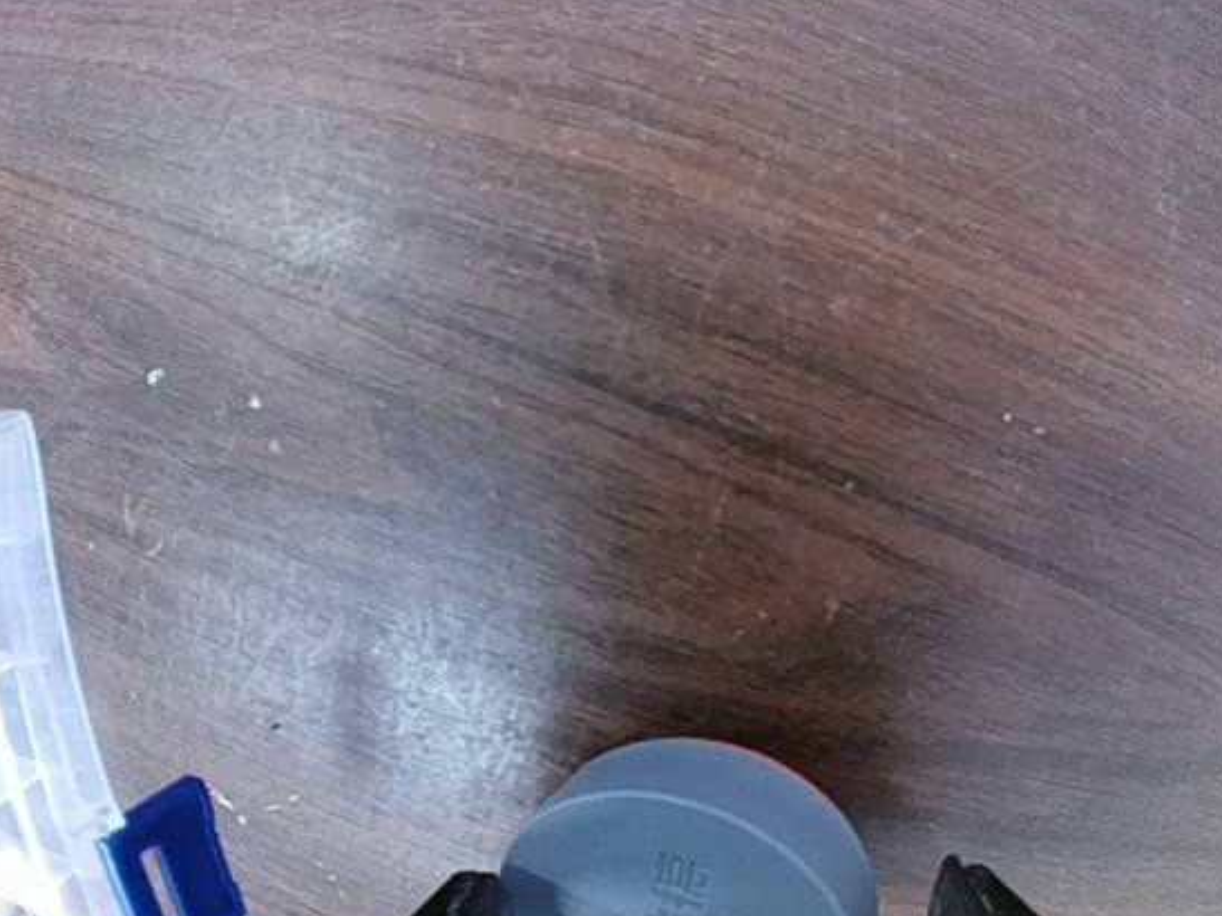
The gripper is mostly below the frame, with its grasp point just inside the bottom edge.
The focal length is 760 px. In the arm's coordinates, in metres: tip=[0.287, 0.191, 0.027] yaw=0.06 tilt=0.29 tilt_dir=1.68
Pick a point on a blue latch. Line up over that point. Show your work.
Blue latch: pixel (173, 881)
Where the gripper would land: (720, 911)
Error right in the picture ≈ -0.075 m
Error up in the picture ≈ 0.007 m
Picture right, in the arm's axes = (cos(yaw), sin(yaw)) = (cos(0.06), sin(0.06)) = (0.998, 0.060)
Picture up, in the arm's axes = (-sin(yaw), cos(yaw)) = (-0.060, 0.998)
Move = error right × picture right + error up × picture up = -0.075 × (0.998, 0.060) + 0.007 × (-0.060, 0.998) = (-0.075, 0.002) m
Target = tip + move = (0.287, 0.191) + (-0.075, 0.002) = (0.212, 0.193) m
Distance to move = √((-0.075)² + 0.002²) = 0.075 m
Lined up before the move (within 0.02 m)? 0.075 ≥ 0.02, so no
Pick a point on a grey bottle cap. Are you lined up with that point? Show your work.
Grey bottle cap: pixel (693, 890)
Where the gripper would land: (720, 911)
Error right in the picture ≈ -0.003 m
Error up in the picture ≈ 0.009 m
Picture right, in the arm's axes = (cos(yaw), sin(yaw)) = (cos(0.06), sin(0.06)) = (0.998, 0.060)
Picture up, in the arm's axes = (-sin(yaw), cos(yaw)) = (-0.060, 0.998)
Move = error right × picture right + error up × picture up = -0.003 × (0.998, 0.060) + 0.009 × (-0.060, 0.998) = (-0.004, 0.009) m
Target = tip + move = (0.287, 0.191) + (-0.004, 0.009) = (0.283, 0.200) m
Distance to move = √((-0.004)² + 0.009²) = 0.010 m
Lined up (within 0.02 m)? 0.010 < 0.02, so yes
